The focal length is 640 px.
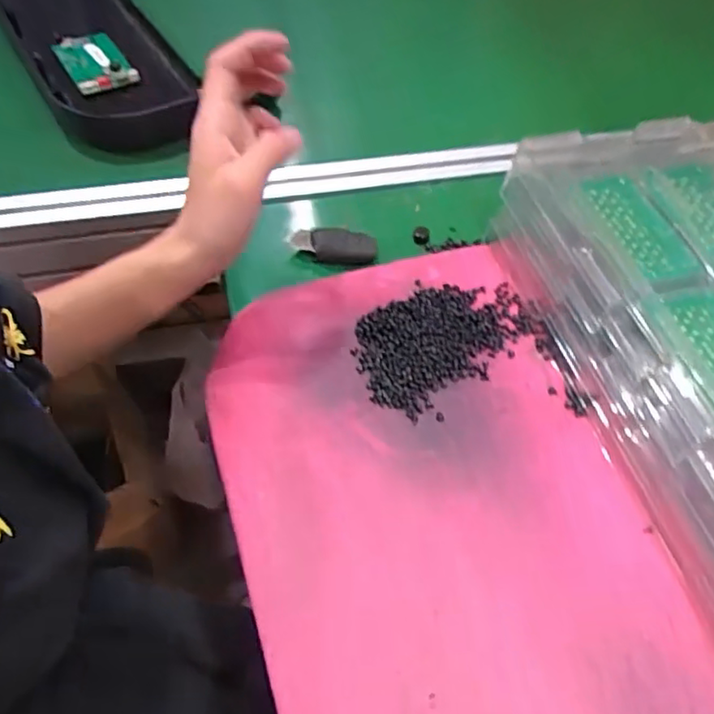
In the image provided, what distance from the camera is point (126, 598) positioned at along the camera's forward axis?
51.4 cm

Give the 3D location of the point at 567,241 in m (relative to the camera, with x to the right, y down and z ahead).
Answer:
(0.147, -0.080, 0.446)

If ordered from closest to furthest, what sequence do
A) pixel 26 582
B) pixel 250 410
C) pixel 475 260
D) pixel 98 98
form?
pixel 26 582, pixel 250 410, pixel 475 260, pixel 98 98

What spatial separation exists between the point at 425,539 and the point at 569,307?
0.194 metres

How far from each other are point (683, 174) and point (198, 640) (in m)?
0.525

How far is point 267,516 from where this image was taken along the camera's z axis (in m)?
0.399

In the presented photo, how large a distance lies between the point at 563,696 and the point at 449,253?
1.084 feet

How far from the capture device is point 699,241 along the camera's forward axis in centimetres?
45.9

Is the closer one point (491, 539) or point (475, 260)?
point (491, 539)

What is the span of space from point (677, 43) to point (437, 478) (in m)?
1.166

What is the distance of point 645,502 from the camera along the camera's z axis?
1.345 ft

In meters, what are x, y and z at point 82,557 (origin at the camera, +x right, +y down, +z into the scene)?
(-0.159, 0.116, 0.371)

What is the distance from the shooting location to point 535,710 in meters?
0.338

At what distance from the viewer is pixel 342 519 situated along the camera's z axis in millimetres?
396

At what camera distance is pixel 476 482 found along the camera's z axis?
1.362ft

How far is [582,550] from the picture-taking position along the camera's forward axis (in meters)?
0.390

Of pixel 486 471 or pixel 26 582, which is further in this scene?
pixel 486 471

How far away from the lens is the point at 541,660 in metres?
0.352

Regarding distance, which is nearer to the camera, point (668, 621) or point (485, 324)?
point (668, 621)

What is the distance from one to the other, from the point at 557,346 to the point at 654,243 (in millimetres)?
97

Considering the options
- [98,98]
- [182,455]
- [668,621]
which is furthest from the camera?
[182,455]

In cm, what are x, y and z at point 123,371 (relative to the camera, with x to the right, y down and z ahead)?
(-45.6, 2.8, 125.1)

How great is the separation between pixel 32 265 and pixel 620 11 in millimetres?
1132
